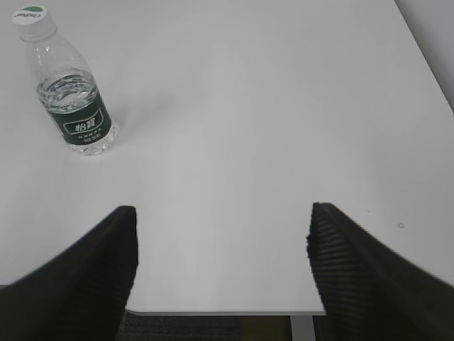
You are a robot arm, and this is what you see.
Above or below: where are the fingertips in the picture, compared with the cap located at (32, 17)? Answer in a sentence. In the picture, the fingertips are below the cap located at (32, 17).
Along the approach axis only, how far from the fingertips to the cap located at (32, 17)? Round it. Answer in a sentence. Along the gripper's pointing direction, the cap located at (32, 17) lies ahead of the fingertips by 24 centimetres.
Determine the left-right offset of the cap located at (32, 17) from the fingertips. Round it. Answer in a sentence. For the fingers to line up with the cap located at (32, 17), the hand should shift 16 centimetres left.
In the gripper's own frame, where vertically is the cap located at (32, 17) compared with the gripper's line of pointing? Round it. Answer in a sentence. In the gripper frame, the vertical correction needed to align with the cap located at (32, 17) is 6 centimetres up.
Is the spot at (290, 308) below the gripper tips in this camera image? Yes.
